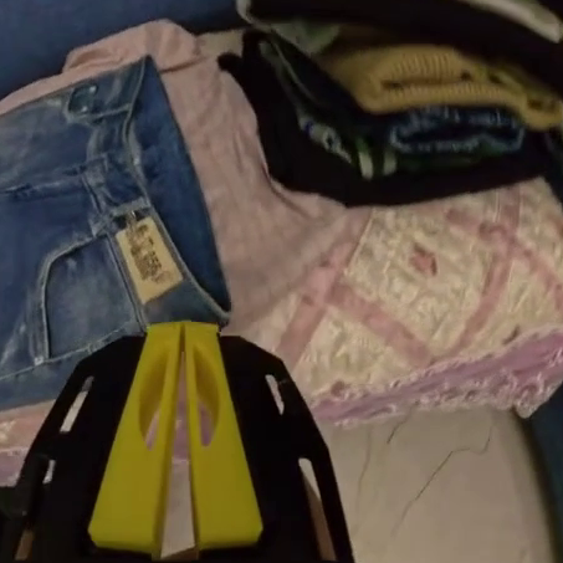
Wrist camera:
Operator: Give me the depth of the point at [1, 351].
A: 0.206 m
B: 0.413 m
C: 0.145 m
D: 0.291 m
Robot: D
Operator: I'd like to know the distance between the point at [449, 106] and the point at [167, 208].
A: 0.331 m
B: 0.088 m
C: 0.170 m
D: 0.045 m
Robot: A
Operator: Who's farther from the camera here, the point at [471, 228] or the point at [158, 47]?
A: the point at [158, 47]
B: the point at [471, 228]
Robot: A
